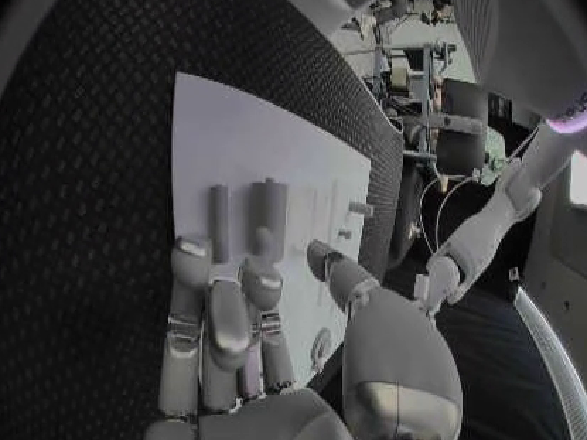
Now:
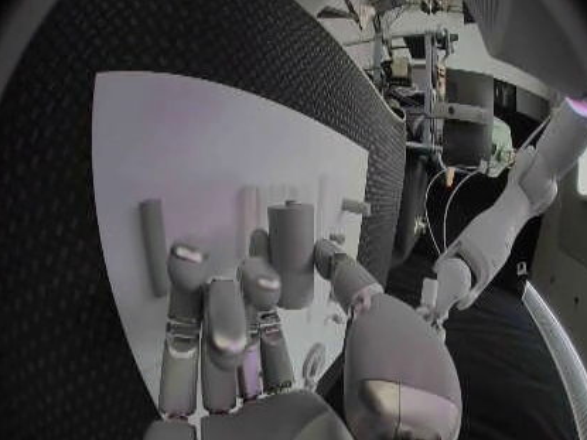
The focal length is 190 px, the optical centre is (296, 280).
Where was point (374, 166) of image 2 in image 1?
[374, 172]
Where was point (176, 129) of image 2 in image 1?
[232, 132]
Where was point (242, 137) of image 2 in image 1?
[278, 145]
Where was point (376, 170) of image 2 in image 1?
[376, 176]
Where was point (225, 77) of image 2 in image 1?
[267, 95]
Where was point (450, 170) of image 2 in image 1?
[444, 177]
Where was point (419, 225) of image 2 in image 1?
[414, 230]
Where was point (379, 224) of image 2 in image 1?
[378, 225]
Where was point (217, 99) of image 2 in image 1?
[262, 113]
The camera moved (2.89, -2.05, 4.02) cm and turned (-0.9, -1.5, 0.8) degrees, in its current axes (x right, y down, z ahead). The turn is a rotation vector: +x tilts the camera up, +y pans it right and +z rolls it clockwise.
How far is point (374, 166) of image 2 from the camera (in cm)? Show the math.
Same point in image 1: (374, 172)
Lens distortion: too large to triangulate
Depth ≈ 35.4 cm
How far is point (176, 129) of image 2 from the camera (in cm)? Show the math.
Same point in image 1: (232, 132)
Lens distortion: too large to triangulate
Depth ≈ 9.7 cm
